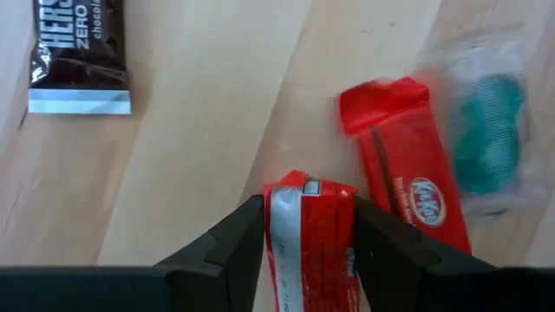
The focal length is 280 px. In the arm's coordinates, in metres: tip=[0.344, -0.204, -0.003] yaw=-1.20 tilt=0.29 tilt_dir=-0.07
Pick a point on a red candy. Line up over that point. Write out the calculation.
Red candy: pixel (309, 230)
Going straight down, the gripper lands at: (305, 207)
Gap right in the picture: about -0.003 m
Gap up in the picture: about -0.002 m
Picture right, in the arm's axes = (cos(yaw), sin(yaw)) = (cos(-1.20), sin(-1.20)) = (0.362, -0.932)
Picture up, in the arm's axes = (-sin(yaw), cos(yaw)) = (0.932, 0.362)
Move = gap right * picture right + gap up * picture up = -0.003 * (0.362, -0.932) + (-0.002) * (0.932, 0.362) = (-0.003, 0.002) m
Target = tip + move = (0.344, -0.204) + (-0.003, 0.002) = (0.341, -0.202) m
Length of the move = sqrt((-0.003)^2 + 0.002^2) = 0.004 m
Lined up already (within 0.02 m)? 0.004 < 0.02, so yes
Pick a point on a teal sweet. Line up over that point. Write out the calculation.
Teal sweet: pixel (490, 134)
Going straight down, the gripper lands at: (305, 207)
Gap right in the picture: about 0.067 m
Gap up in the picture: about 0.028 m
Picture right, in the arm's axes = (cos(yaw), sin(yaw)) = (cos(-1.20), sin(-1.20)) = (0.362, -0.932)
Picture up, in the arm's axes = (-sin(yaw), cos(yaw)) = (0.932, 0.362)
Move = gap right * picture right + gap up * picture up = 0.067 * (0.362, -0.932) + 0.028 * (0.932, 0.362) = (0.050, -0.052) m
Target = tip + move = (0.344, -0.204) + (0.050, -0.052) = (0.394, -0.256) m
Length of the move = sqrt(0.050^2 + (-0.052)^2) = 0.072 m
Lined up already (within 0.02 m)? 0.072 >= 0.02, so no
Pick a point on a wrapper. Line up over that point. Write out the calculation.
Wrapper: pixel (286, 216)
Going straight down, the gripper lands at: (305, 207)
Gap right in the picture: about -0.010 m
Gap up in the picture: about 0.003 m
Picture right, in the arm's axes = (cos(yaw), sin(yaw)) = (cos(-1.20), sin(-1.20)) = (0.362, -0.932)
Picture up, in the arm's axes = (-sin(yaw), cos(yaw)) = (0.932, 0.362)
Move = gap right * picture right + gap up * picture up = -0.010 * (0.362, -0.932) + 0.003 * (0.932, 0.362) = (-0.001, 0.010) m
Target = tip + move = (0.344, -0.204) + (-0.001, 0.010) = (0.343, -0.194) m
Length of the move = sqrt((-0.001)^2 + 0.010^2) = 0.010 m
Lined up already (within 0.02 m)? 0.010 < 0.02, so yes
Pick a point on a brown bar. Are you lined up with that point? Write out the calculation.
Brown bar: pixel (78, 52)
Going straight down, the gripper lands at: (305, 207)
Gap right in the picture: about -0.076 m
Gap up in the picture: about 0.055 m
Picture right, in the arm's axes = (cos(yaw), sin(yaw)) = (cos(-1.20), sin(-1.20)) = (0.362, -0.932)
Picture up, in the arm's axes = (-sin(yaw), cos(yaw)) = (0.932, 0.362)
Move = gap right * picture right + gap up * picture up = -0.076 * (0.362, -0.932) + 0.055 * (0.932, 0.362) = (0.024, 0.091) m
Target = tip + move = (0.344, -0.204) + (0.024, 0.091) = (0.368, -0.113) m
Length of the move = sqrt(0.024^2 + 0.091^2) = 0.094 m
Lined up (within 0.02 m)? 0.094 >= 0.02, so no
